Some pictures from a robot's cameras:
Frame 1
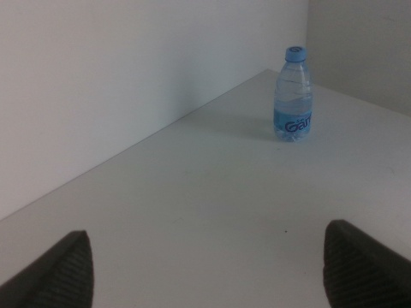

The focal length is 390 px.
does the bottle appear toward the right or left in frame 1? right
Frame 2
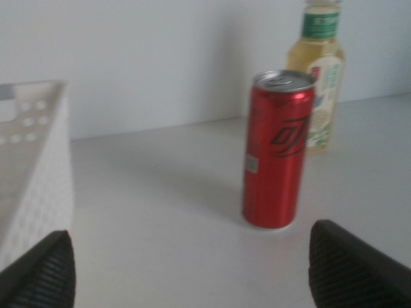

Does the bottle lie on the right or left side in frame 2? right
